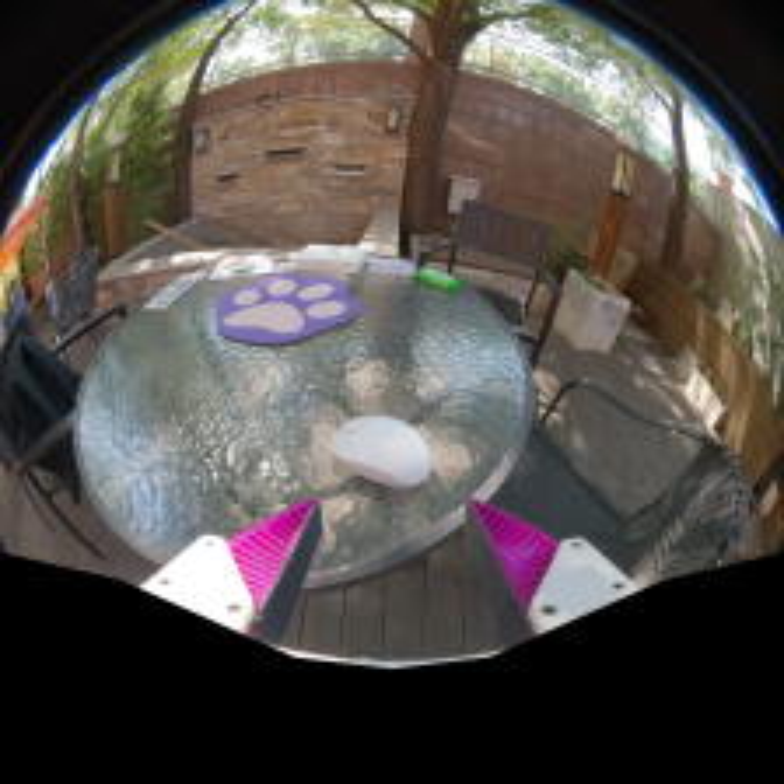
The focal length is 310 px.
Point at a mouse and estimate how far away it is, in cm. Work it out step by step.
Location: (386, 449)
Endpoints: (330, 451), (428, 451)
Span in the image = 428 − 330 = 98 px
Real span ≈ 9.0 cm
Depth = focal length × real span ÷ span in the image = 310 × 9.0 ÷ 98 = 28.5 cm
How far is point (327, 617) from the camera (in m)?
0.707
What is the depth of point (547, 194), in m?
2.727
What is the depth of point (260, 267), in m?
0.638
